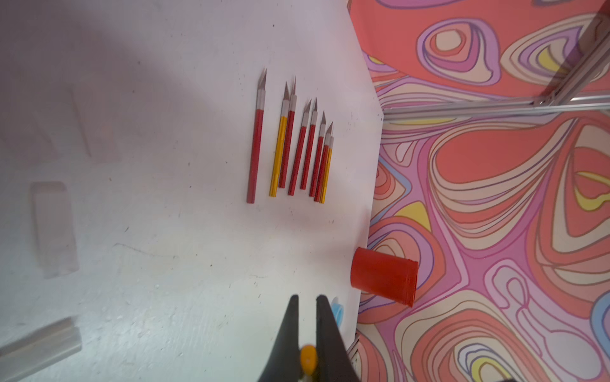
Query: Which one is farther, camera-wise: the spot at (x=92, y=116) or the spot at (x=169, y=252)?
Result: the spot at (x=169, y=252)
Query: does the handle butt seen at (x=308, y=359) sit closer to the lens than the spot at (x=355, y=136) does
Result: yes
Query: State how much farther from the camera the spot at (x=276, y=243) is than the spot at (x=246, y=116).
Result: 0.059 metres
